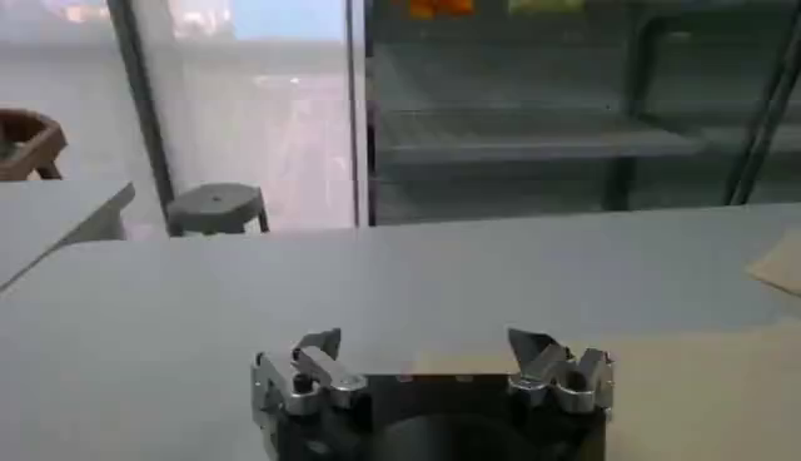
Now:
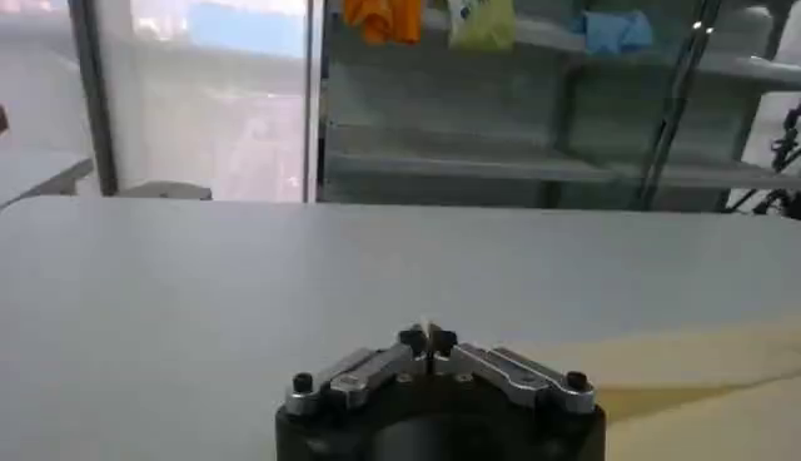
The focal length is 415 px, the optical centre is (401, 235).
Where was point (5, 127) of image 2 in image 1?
[64, 144]
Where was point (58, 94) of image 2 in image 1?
[112, 103]
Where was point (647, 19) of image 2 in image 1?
out of view
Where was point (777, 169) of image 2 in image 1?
out of view
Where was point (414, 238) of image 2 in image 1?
[497, 270]
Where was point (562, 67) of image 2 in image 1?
[638, 19]
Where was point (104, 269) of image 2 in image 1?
[135, 350]
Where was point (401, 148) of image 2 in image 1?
[457, 132]
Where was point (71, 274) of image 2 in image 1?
[98, 361]
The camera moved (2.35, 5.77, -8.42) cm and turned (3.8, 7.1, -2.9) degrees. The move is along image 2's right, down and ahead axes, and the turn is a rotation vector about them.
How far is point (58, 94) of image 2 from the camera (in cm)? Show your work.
Match in image 1: (112, 103)
Lens distortion: small
Corrected for the turn = (112, 103) rotated by (-3.8, -7.1, 2.9) degrees = (43, 104)
Shift in x = 43 − 58 = -15 px
Pixels from centre = 43 − 401 = -358 px
Depth = (focal length × move right − pixels from centre × move ahead) / shift = (415 × 2.35 − (-358) × (-8.42)) / (-15) = (975.25 − 3014.36) / (-15) = -2039.11 / (-15) = 135.9 cm
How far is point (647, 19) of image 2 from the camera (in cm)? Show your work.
Match in image 1: out of view, so can't triangulate
Depth by eye ≈ 116.2 cm
